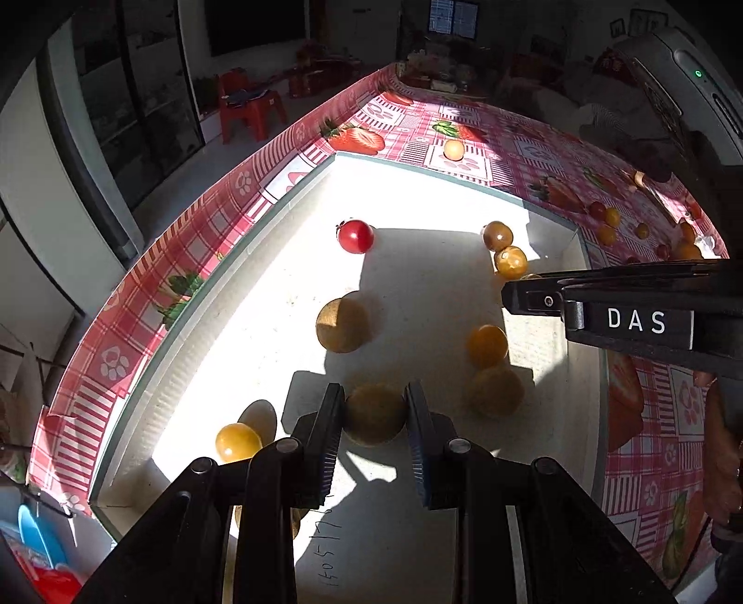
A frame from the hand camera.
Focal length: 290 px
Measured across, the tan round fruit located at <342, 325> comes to 2.5 cm.
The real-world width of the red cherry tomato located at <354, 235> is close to 2.3 cm.
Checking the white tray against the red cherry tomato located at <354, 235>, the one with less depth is the white tray.
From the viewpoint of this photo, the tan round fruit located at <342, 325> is 12.9 cm away.
